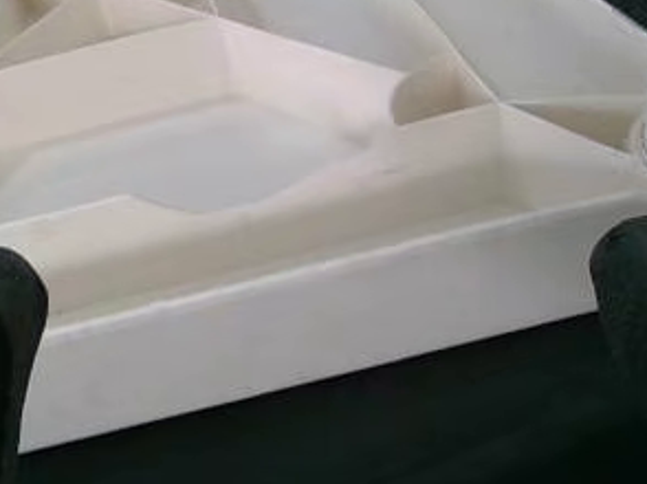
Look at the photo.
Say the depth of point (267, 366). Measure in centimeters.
23.5 cm

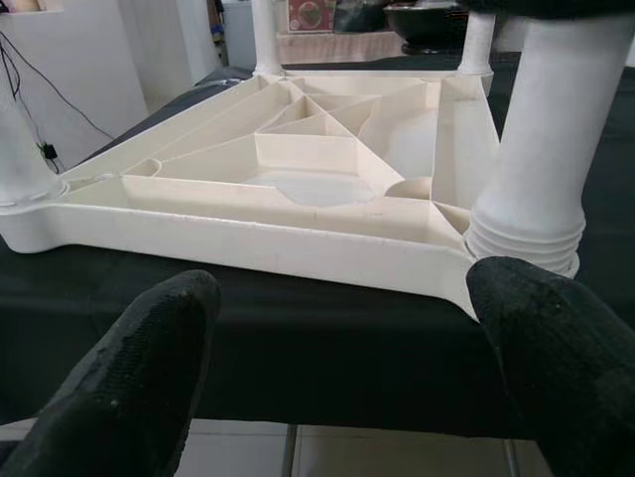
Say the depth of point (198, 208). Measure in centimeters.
31.6 cm

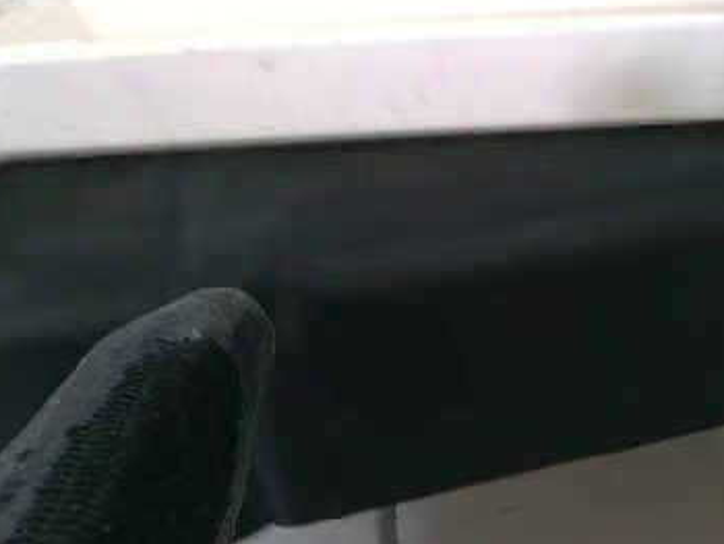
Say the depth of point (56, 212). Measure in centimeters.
25.3 cm

